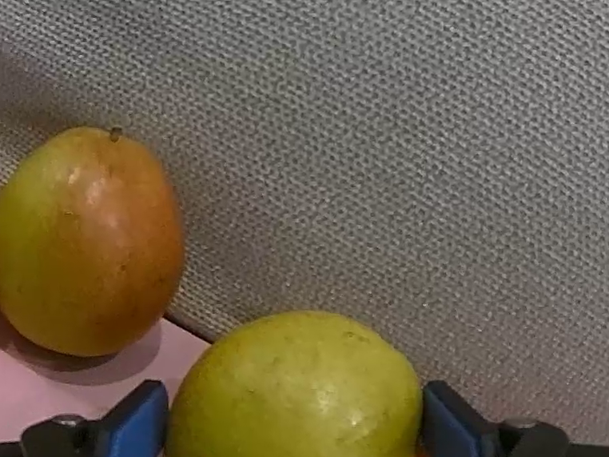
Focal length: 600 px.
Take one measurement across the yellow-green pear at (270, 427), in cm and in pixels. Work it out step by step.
Physical span ≈ 5.3 cm
Endpoints: (171, 414), (415, 446)
Apparent span = √((415 - 171)² + (446 - 414)²) = 246 px
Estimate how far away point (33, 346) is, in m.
0.163
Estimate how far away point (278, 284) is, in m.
0.180
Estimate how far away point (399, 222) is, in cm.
16.6
